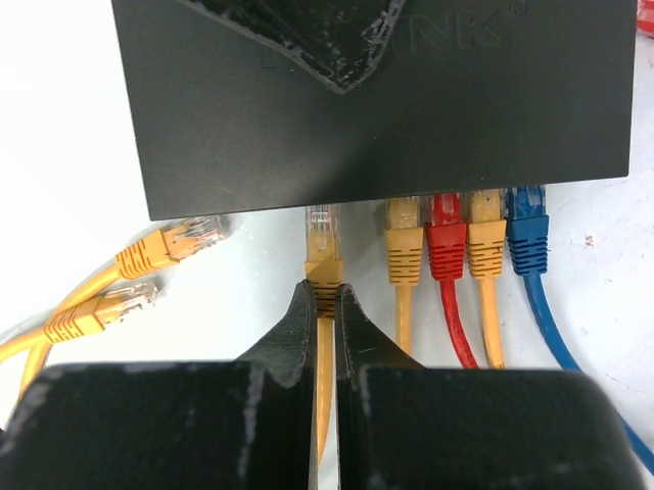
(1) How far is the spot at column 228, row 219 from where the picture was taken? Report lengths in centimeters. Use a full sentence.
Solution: The spot at column 228, row 219 is at a depth of 16.0 cm.
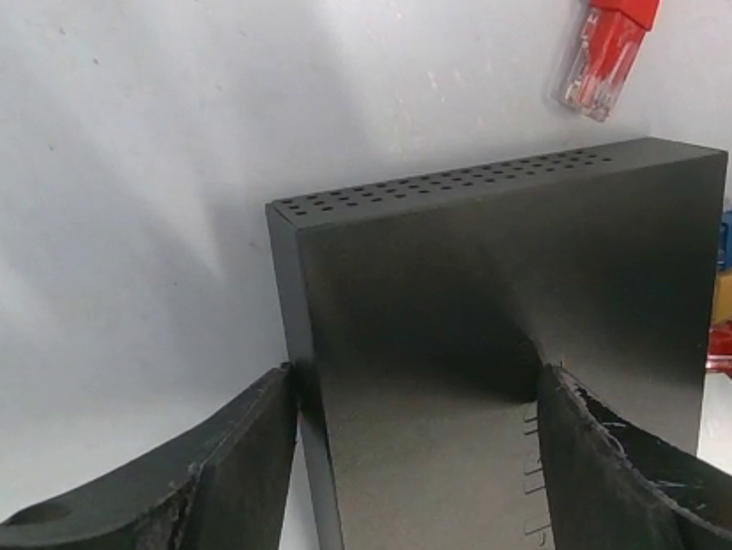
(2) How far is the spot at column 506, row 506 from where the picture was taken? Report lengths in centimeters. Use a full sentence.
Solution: The spot at column 506, row 506 is at a depth of 15.5 cm.
